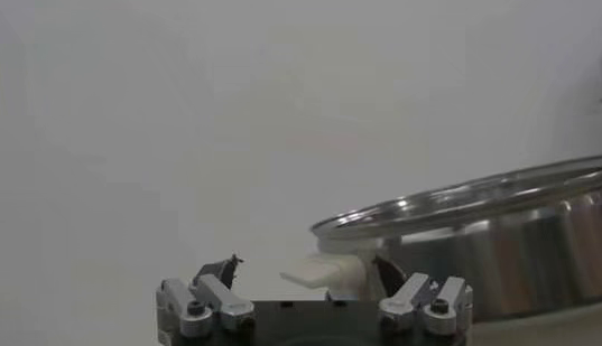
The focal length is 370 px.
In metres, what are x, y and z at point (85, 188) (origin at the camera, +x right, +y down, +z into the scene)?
(-0.371, 0.027, 0.618)

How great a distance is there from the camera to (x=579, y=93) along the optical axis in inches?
35.27

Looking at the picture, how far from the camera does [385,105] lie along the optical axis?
765mm

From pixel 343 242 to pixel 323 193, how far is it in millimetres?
431

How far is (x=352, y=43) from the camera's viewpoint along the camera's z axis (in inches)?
29.63

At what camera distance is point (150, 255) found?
0.64 metres

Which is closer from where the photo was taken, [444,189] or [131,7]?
[444,189]

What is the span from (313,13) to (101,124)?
45.0 cm

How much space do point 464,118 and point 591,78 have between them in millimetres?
373

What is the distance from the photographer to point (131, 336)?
0.62 m

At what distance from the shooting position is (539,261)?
220 millimetres

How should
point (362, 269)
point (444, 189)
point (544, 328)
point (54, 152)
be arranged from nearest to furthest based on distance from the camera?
point (544, 328) < point (362, 269) < point (444, 189) < point (54, 152)

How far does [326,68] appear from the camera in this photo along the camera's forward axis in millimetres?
736

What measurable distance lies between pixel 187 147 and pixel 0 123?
30.4 cm

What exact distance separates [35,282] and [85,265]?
8.2 centimetres

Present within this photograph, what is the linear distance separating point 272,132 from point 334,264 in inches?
17.58

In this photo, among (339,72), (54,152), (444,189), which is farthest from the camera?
(339,72)

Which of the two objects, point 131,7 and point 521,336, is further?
point 131,7

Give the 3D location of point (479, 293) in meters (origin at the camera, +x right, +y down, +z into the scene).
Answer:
(0.108, 0.073, 0.225)

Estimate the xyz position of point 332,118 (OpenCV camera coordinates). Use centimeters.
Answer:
(6.1, -10.8, 73.5)

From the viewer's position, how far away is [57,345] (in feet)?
1.95

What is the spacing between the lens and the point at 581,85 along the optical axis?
0.90 m
